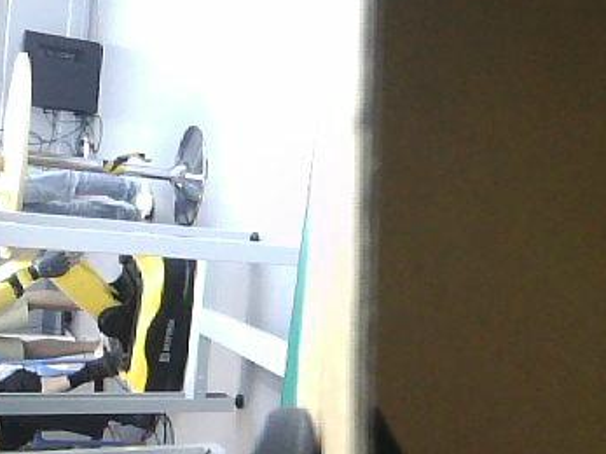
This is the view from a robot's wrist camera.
The range from the camera to the spot at pixel [7, 329] is 3.77 metres.
From the spot at pixel [65, 44] to the spot at pixel [208, 341] it is 2.80 metres.
How much farther the spot at pixel [275, 84] is than the spot at pixel [151, 247] from the camera: 1.01 metres.
From where the picture was taken, the spot at pixel [65, 44] is about 5.29 metres away.
In this image, the depth of the spot at pixel [233, 369] is roughly 3.06 metres.
The spot at pixel [82, 72] is at a depth of 5.33 metres.
The depth at the spot at pixel [208, 341] is 3.20 metres.
The actual distance between the spot at pixel [151, 247] and the spot at pixel [82, 72] is close to 3.74 metres.
